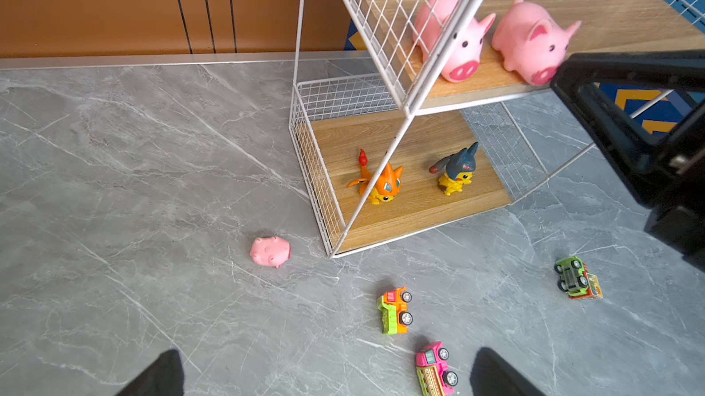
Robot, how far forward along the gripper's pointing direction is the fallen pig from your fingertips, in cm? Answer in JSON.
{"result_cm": 21.2}
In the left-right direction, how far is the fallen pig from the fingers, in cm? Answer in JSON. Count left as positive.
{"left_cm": 6.4}
